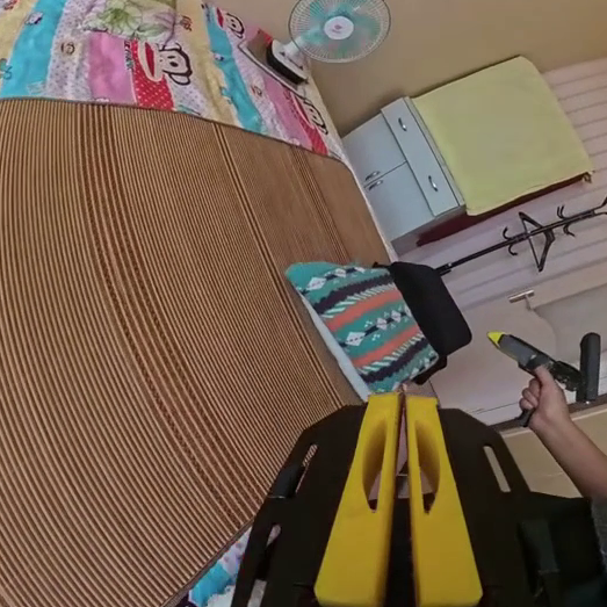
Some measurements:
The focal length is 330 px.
Operator: In this picture, how far from the camera is pixel (558, 235)? [metres]
Robot: 1.83
Operator: Can you estimate how far pixel (160, 178) is from pixel (478, 330)? [metres]
Robot: 2.39
Operator: How far from the camera would you say pixel (498, 295) is? [metres]
Robot: 2.17
Operator: For this image, determine the depth of pixel (568, 209). [metres]
Robot: 1.75
Operator: Between pixel (558, 235) and pixel (498, 295), what's the distance? [metres]
Robot: 0.65
